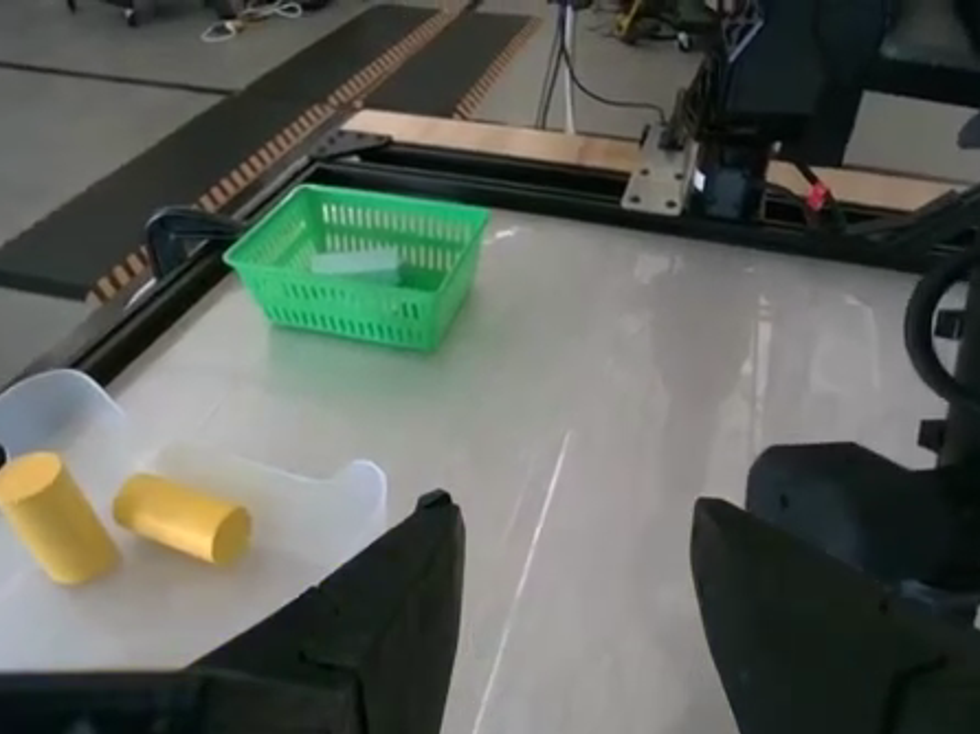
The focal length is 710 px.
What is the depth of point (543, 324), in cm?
50.8
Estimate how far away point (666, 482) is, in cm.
40.0
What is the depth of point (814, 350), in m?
0.488
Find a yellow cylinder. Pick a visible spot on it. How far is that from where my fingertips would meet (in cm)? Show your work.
Where the fingertips would meet: at (582, 526), depth ≈ 11.0 cm
Yellow cylinder: at (34, 491), depth ≈ 30.5 cm
Ahead = object depth - fingertip depth = 30.5 - 11.0 = 19.5 cm
Right of the fingertips ≈ -21.9 cm
Down from the fingertips ≈ 1.9 cm
Straight-line distance = √(ahead² + right² + down²) = √(19.5² + (-21.9)² + 1.9²) = 29.4 cm
